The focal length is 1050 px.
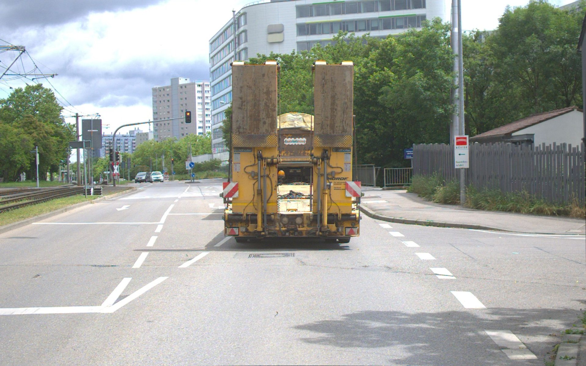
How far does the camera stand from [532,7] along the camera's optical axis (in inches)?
2106

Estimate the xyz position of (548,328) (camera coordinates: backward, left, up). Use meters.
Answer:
(-10.07, -2.48, -1.43)

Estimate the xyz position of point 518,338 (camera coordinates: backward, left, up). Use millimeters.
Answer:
(-9521, -2073, -1437)

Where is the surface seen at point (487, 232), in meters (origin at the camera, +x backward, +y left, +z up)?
(-25.57, -4.80, -1.29)

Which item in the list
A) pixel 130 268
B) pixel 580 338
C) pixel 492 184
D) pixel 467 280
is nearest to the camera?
pixel 580 338

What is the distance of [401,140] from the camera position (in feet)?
202

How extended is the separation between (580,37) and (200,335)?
1830 inches

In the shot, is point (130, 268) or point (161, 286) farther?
point (130, 268)

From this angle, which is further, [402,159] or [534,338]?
[402,159]

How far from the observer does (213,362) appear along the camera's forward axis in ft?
27.0

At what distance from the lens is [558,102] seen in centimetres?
5321

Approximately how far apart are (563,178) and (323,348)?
21.2m

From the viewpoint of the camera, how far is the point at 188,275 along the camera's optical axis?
1463cm

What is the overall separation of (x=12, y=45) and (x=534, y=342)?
4343cm

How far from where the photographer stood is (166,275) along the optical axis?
14620 mm

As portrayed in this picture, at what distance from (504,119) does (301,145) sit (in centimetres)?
2744

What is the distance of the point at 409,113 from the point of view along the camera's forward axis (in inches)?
2182

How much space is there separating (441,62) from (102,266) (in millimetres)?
37912

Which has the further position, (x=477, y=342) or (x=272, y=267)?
(x=272, y=267)

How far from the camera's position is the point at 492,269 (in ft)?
52.4

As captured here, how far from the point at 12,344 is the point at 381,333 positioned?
3.31 m

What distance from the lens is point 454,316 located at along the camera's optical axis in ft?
35.8

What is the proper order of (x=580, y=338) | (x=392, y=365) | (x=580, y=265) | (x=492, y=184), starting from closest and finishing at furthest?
1. (x=392, y=365)
2. (x=580, y=338)
3. (x=580, y=265)
4. (x=492, y=184)
